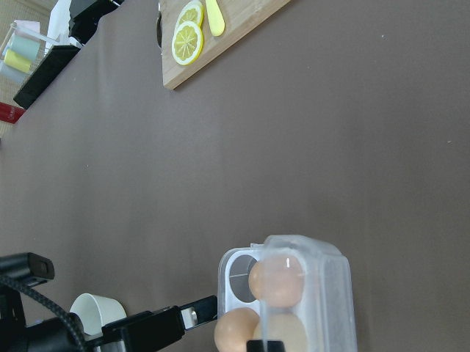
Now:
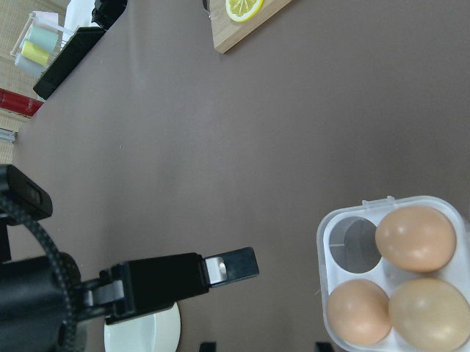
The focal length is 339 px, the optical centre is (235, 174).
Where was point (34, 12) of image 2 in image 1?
[15, 22]
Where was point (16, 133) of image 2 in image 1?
[0, 140]
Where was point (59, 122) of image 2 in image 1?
[37, 133]
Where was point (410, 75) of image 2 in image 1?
[303, 134]
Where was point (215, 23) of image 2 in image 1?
[165, 62]
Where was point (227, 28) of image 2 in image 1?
[174, 69]
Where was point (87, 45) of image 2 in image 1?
[62, 62]
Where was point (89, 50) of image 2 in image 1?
[65, 66]
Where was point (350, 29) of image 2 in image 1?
[265, 85]
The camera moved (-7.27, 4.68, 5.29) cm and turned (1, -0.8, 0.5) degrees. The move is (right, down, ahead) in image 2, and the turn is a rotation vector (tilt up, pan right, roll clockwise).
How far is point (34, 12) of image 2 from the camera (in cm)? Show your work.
Same point in image 1: (15, 22)
Lens distortion: small
Without the rotation = (15, 22) rotated by (-1, 0.8, -0.5) degrees = (22, 32)
Parallax in y = 32 - 12 = 20 px
Pixels from centre = 32 - 174 = -142 px
Depth = (focal length * move down - pixels from centre * move ahead) / parallax = (339 * 4.68 - (-142) * 5.29) / 20 = (1586.52 - (-751.18)) / 20 = 2337.7 / 20 = 116.9 cm
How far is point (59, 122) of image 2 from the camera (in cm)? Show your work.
Same point in image 1: (37, 133)
Lens distortion: small
Without the rotation = (37, 133) rotated by (-1, 0.8, -0.5) degrees = (43, 141)
Parallax in y = 141 - 122 = 19 px
Pixels from centre = 141 - 174 = -33 px
Depth = (focal length * move down - pixels from centre * move ahead) / parallax = (339 * 4.68 - (-33) * 5.29) / 19 = (1586.52 - (-174.57)) / 19 = 1761.09 / 19 = 92.7 cm
